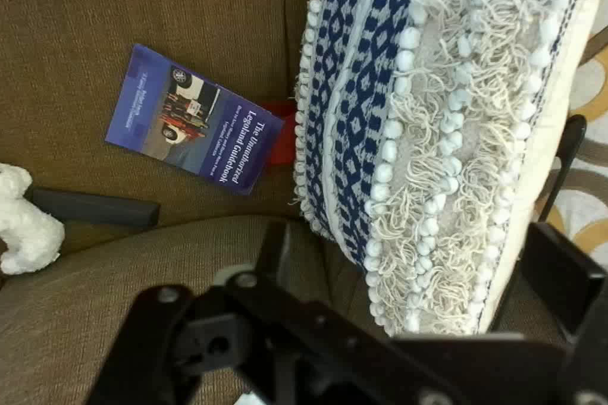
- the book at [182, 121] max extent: 9 inches
